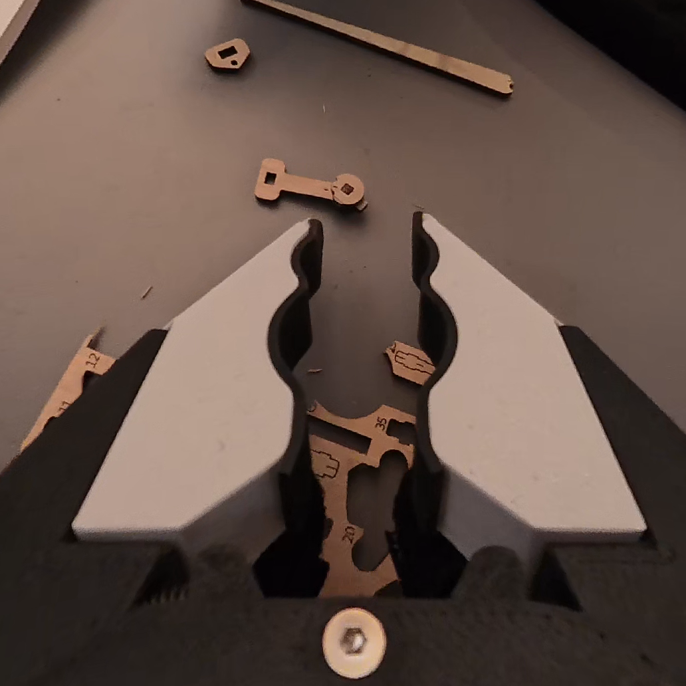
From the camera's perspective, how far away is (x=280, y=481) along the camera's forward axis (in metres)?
0.075

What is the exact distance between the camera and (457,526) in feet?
0.245

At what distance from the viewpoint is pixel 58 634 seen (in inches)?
2.41

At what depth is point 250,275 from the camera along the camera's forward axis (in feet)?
0.356

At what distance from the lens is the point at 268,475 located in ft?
0.242

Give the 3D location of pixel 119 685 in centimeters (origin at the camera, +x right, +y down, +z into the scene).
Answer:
(-1.9, 2.9, 5.4)

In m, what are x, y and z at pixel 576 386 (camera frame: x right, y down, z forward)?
(0.036, 0.005, 0.082)

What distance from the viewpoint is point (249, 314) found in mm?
99

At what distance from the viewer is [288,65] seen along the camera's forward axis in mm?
179

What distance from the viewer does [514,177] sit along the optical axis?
0.608ft

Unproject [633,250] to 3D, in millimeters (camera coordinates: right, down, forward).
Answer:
(108, -36, 188)

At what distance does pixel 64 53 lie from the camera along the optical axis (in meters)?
0.168
